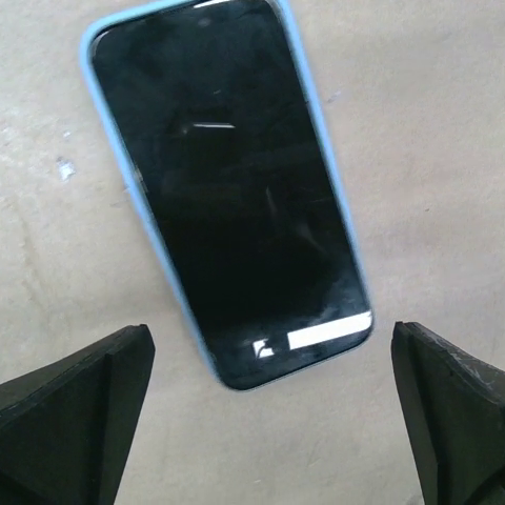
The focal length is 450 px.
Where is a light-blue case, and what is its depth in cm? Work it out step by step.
Location: (228, 189)
Opposite edges: (139, 215), (332, 150)
Apparent size = sqrt((332 - 139)^2 + (215 - 150)^2) = 204 px
Actual size: about 7.7 cm
Depth = focal length * actual size / apparent size = 450 * 7.7 / 204 = 17.0 cm
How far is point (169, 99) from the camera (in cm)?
15.8
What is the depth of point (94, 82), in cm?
15.2
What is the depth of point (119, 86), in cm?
15.4
